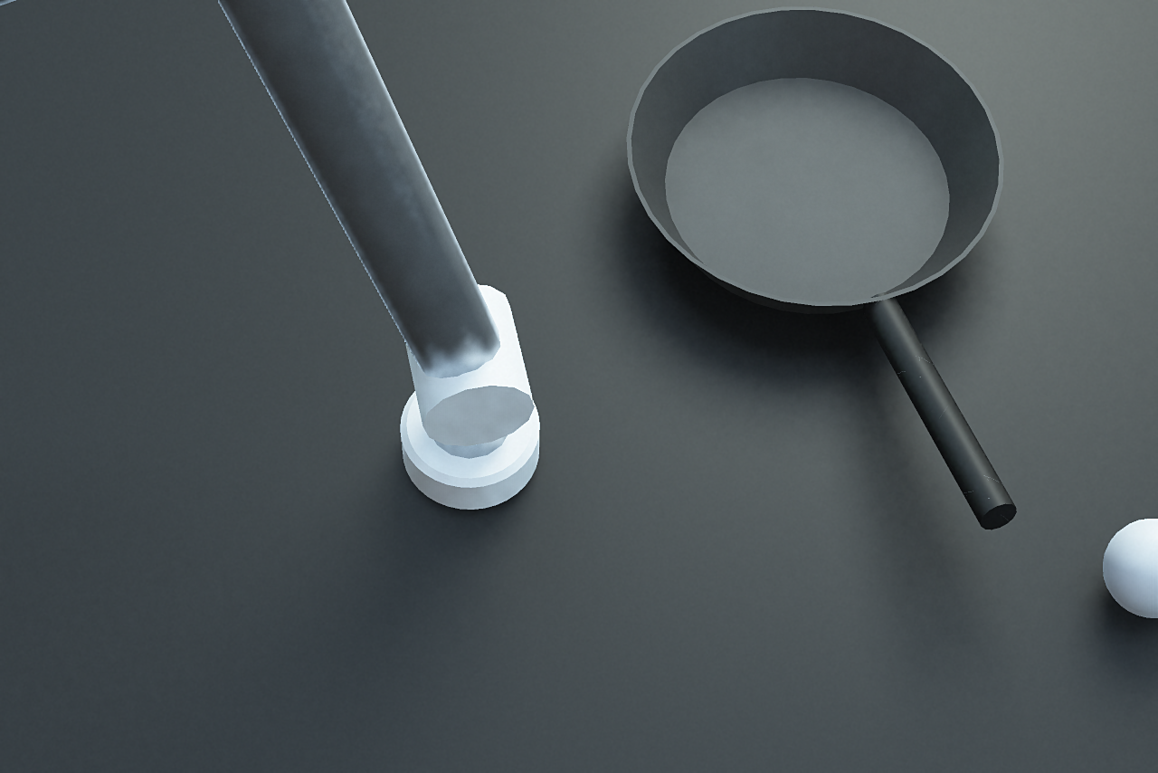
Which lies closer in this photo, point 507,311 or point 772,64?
point 507,311

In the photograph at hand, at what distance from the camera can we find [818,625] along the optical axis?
114.6cm

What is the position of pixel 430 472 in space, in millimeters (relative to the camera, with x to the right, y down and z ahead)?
(-86, 49, 1154)

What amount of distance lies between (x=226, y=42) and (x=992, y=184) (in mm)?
523

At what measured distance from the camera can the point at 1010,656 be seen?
113.9cm

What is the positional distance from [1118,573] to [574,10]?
0.544 m

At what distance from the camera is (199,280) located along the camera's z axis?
1259mm

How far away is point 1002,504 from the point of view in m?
1.104

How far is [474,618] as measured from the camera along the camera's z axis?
1.143 metres

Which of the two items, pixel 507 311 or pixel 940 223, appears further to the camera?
pixel 940 223

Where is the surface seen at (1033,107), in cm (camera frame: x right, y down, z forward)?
(30.7, -18.9, 134.9)

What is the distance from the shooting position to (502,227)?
1.286 metres

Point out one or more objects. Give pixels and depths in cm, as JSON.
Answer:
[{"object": "pan", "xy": [827, 183], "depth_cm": 130.6}]

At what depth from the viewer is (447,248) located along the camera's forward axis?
0.996 metres

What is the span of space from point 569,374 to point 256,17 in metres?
0.459

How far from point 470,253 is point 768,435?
0.226m

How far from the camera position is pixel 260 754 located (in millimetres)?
1097
